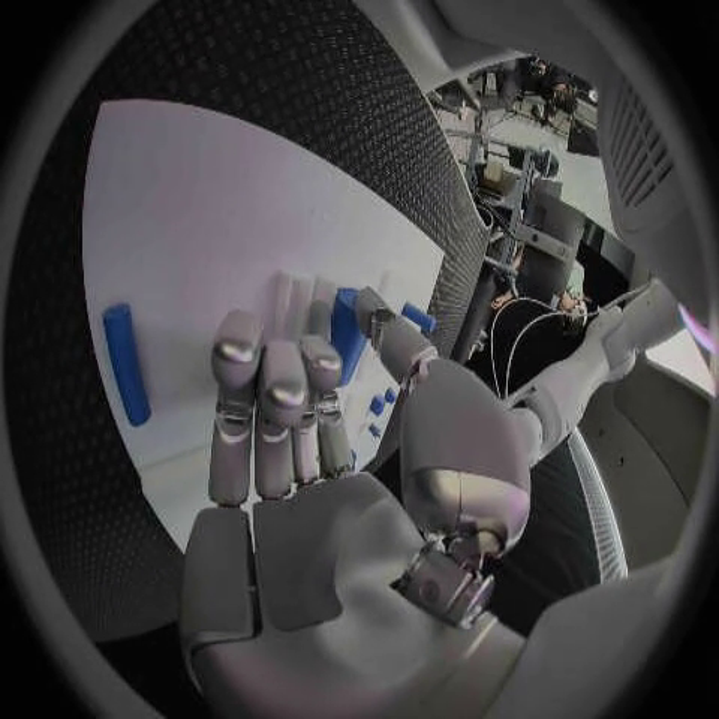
1. Find the distance between the surface at (x=418, y=223) and the camera.
About 21.4 cm
2. Find the distance between the surface at (x=238, y=265) and the camera.
About 9.7 cm
3. Find the distance between the surface at (x=327, y=282) and the camera.
About 14.9 cm
4. Find the distance between the surface at (x=286, y=282) and the camera.
About 12.2 cm
5. Find the distance between the surface at (x=322, y=184) and the camera.
About 11.2 cm
6. Find the distance between the surface at (x=228, y=274) and the camera.
About 9.5 cm
7. What's the camera depth reading for the surface at (x=438, y=255)?
About 27.6 cm
